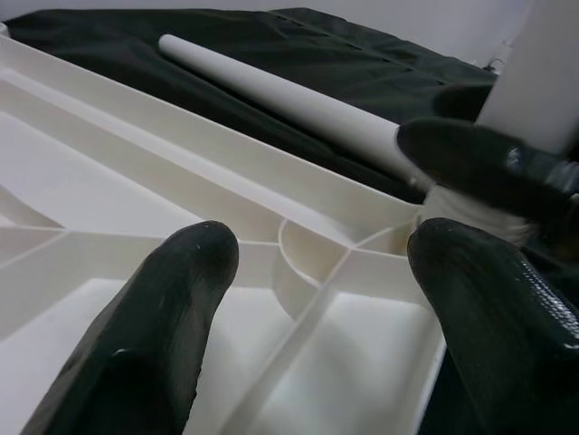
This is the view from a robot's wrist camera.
### Judging by depth only, is the spot at (x=277, y=359) nearer to the viewer than the spot at (x=348, y=285)? (Y/N)
Y.

### Hey, which is nearer the camera, the spot at (x=395, y=396) or the spot at (x=308, y=261)?
Looks like the spot at (x=395, y=396).

### Please determine how far apart the spot at (x=87, y=257) and the spot at (x=277, y=359) are. A rough figure will do.
Best guess: 93 millimeters.

### Depth estimate for the spot at (x=344, y=358), please. A rough figure will do.
158 millimeters from the camera.

### Which has the larger depth value, the spot at (x=87, y=257) or the spot at (x=191, y=191)?
Farther: the spot at (x=191, y=191)

### What's the spatial distance between the spot at (x=348, y=285) and the spot at (x=395, y=396)? A rough figure will do.
About 54 millimeters apart.

